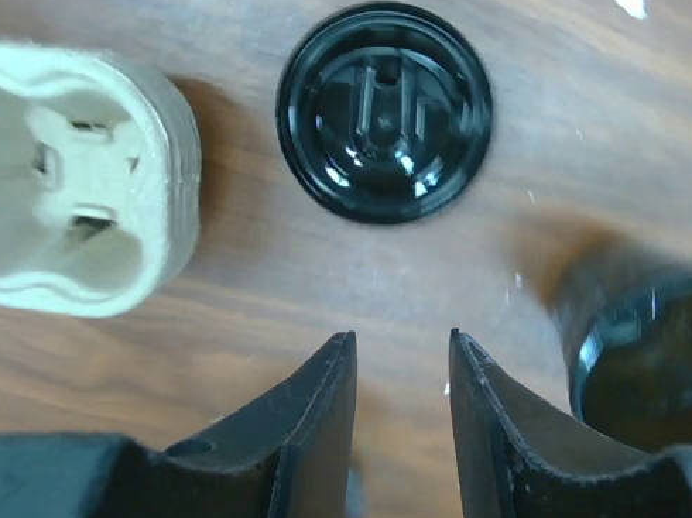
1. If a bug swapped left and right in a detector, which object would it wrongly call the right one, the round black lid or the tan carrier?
the tan carrier
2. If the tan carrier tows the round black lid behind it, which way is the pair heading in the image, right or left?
left
